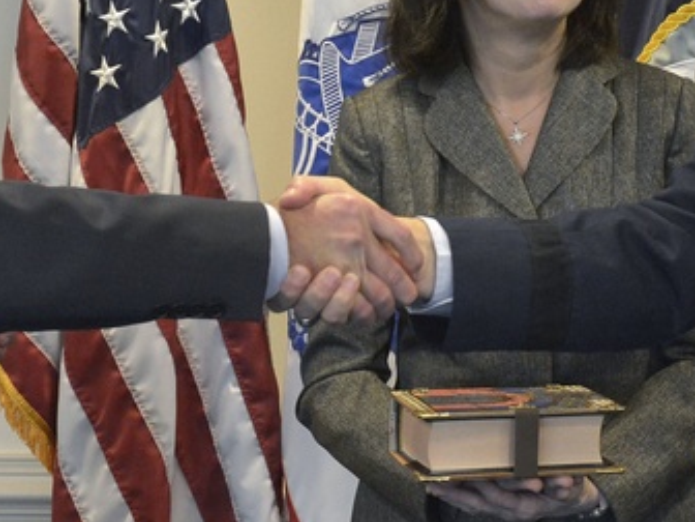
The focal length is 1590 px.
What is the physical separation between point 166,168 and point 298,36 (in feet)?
1.79

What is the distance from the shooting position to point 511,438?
1.91 metres

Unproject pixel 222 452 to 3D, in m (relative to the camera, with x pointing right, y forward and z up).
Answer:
(-0.23, 2.90, -0.35)

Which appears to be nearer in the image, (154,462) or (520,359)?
(520,359)

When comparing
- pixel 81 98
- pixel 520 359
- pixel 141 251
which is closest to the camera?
pixel 141 251

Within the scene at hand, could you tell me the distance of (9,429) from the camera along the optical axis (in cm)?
332

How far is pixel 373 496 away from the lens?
2312mm

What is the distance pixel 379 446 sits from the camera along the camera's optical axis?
2176 millimetres

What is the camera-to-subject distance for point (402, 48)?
7.99ft

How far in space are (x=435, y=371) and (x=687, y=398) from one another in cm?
35

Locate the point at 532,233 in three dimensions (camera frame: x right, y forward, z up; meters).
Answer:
(0.23, 1.95, 0.03)

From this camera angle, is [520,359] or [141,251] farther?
[520,359]

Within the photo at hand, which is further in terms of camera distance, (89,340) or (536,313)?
(89,340)

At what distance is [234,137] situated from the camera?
286 centimetres

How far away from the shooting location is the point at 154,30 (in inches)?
110

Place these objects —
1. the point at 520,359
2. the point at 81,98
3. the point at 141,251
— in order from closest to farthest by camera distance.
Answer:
the point at 141,251 < the point at 520,359 < the point at 81,98

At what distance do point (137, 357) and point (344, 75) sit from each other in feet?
2.03

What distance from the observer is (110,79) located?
9.13 feet

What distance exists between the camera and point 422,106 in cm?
237

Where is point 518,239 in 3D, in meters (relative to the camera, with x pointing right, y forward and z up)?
(0.21, 1.93, 0.03)

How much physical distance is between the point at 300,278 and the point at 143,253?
0.26 meters

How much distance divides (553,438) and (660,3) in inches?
41.9

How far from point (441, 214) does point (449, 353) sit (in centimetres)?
27
